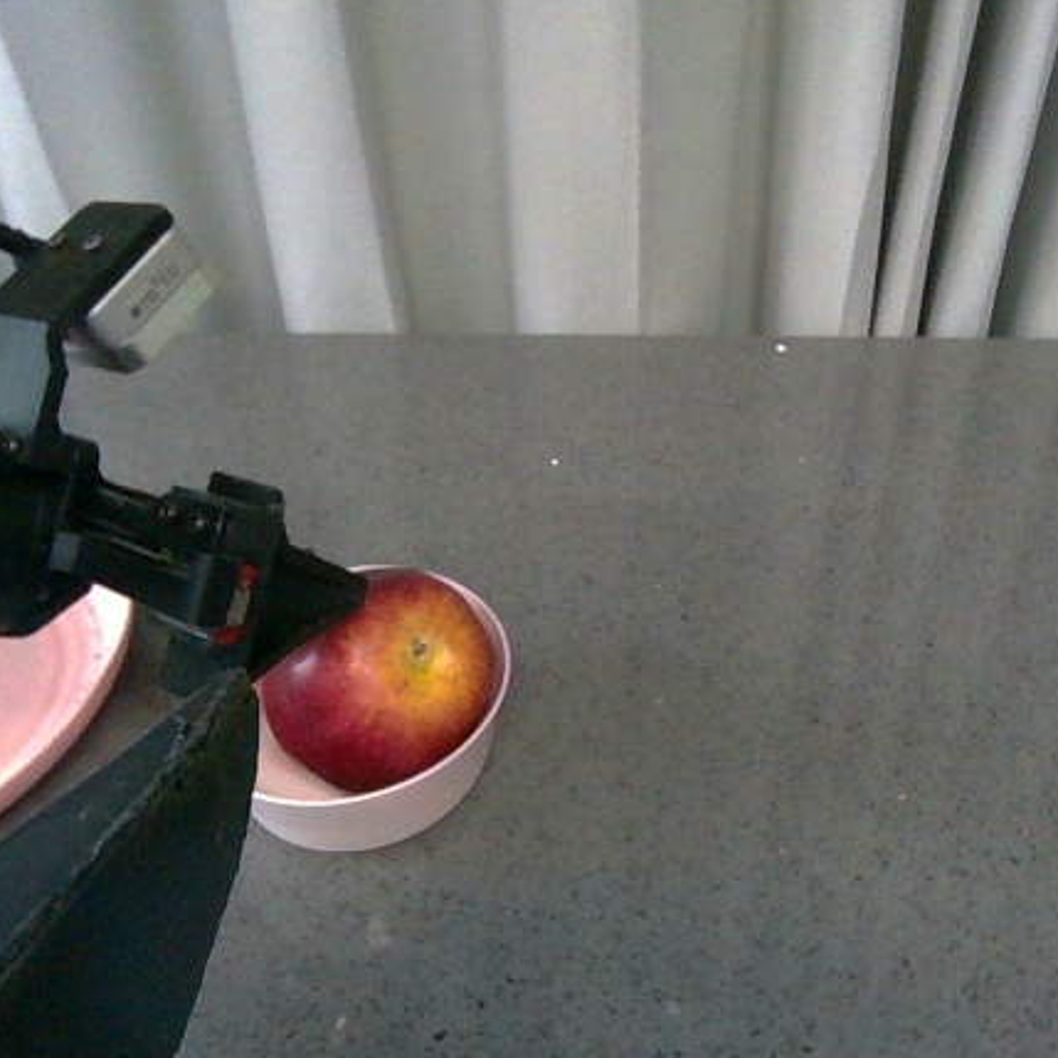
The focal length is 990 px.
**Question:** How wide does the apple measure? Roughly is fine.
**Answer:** Approx. 8 cm.

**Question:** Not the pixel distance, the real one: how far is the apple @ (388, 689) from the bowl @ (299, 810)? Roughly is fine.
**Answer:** Approx. 5 cm.

